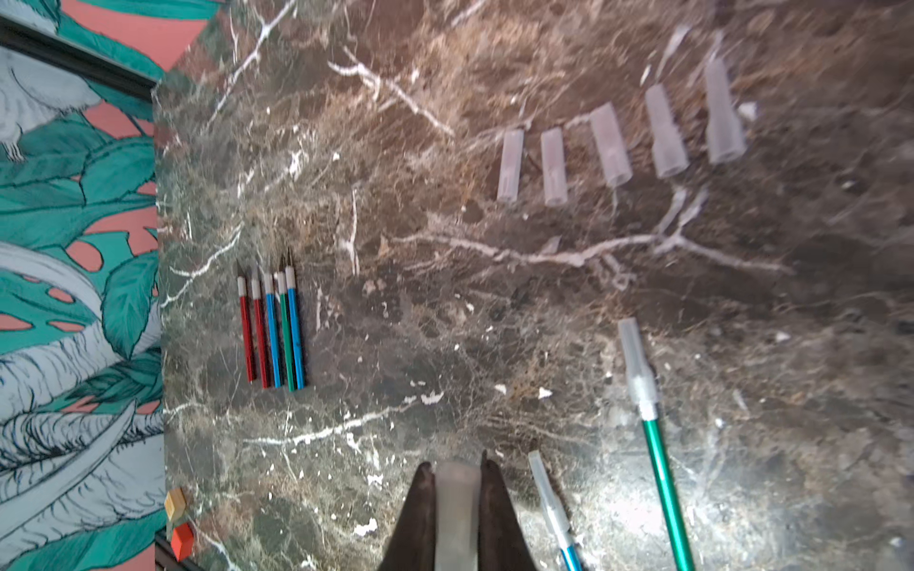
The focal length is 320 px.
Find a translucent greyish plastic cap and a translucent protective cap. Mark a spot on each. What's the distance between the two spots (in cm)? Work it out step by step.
Translucent greyish plastic cap: at (671, 161), depth: about 15.3 cm
Translucent protective cap: at (604, 123), depth: about 17.2 cm
Difference across the image: about 3.5 cm
Depth difference = 17.2 - 15.3 = 1.9 cm
Distance = sqrt(difference across the image^2 + depth difference^2) = sqrt(3.5^2 + 1.9^2) = 4.0 cm
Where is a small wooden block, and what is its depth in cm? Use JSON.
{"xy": [176, 504], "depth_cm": 47.1}
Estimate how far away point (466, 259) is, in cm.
22.6
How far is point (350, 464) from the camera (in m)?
0.288
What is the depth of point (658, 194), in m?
0.165
